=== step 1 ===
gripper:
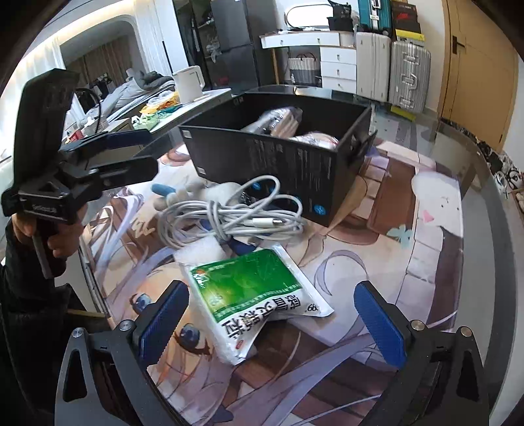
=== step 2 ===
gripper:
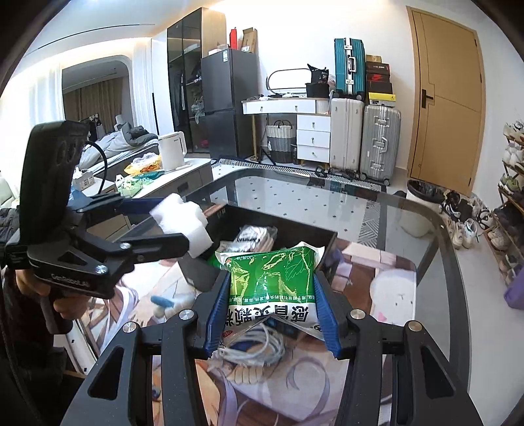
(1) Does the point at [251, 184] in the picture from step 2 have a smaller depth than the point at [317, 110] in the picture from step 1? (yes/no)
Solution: No.
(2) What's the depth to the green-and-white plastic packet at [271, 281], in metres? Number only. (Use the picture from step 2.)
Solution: 0.112
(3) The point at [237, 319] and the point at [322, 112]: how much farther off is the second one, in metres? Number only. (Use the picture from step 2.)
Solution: 1.555
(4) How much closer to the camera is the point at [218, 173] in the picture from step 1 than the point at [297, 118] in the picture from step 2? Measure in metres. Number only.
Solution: 1.570
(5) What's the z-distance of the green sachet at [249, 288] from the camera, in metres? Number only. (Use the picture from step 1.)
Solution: 0.115
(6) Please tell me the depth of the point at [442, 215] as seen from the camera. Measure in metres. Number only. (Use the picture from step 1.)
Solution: 0.159
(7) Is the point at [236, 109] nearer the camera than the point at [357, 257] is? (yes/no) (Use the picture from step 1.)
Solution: No.
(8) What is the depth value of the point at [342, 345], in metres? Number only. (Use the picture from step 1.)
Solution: 0.109
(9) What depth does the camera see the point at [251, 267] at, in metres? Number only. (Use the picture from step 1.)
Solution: 0.130
